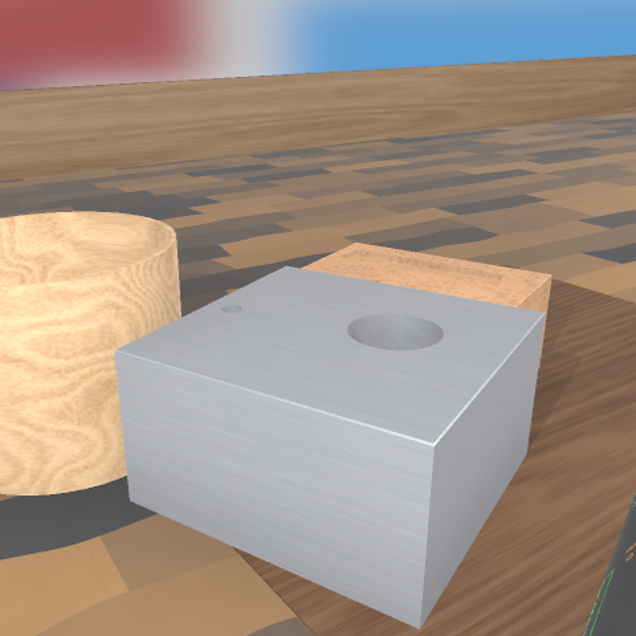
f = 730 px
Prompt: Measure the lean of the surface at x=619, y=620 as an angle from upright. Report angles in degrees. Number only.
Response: 39

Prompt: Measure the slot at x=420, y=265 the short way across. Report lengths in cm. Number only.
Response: 2

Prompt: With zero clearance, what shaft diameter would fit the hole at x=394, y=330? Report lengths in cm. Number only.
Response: 3

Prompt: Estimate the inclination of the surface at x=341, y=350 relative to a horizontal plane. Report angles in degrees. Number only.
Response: 0

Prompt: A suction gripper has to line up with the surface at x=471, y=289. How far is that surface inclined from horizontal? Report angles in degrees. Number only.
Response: 2

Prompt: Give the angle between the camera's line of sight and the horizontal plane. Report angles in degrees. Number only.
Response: 22

